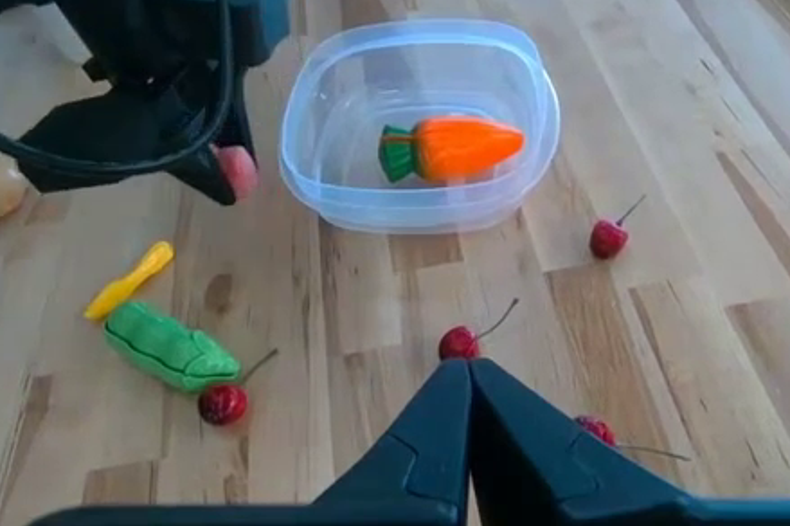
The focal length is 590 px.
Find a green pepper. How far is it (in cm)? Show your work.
Position in the image: (164, 346)
Edges: (156, 376), (185, 324)
Size in pixels = √((185 - 156)² + (376 - 324)²) = 60 px
Real size ≈ 3.2 cm
Distance from the camera = focal length × real size / size in pixels = 590 × 3.2 / 60 = 31.5 cm
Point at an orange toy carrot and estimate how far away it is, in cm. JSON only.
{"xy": [450, 146], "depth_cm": 37.8}
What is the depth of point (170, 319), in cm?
33.1
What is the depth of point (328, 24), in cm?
53.8
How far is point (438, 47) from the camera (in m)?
0.428
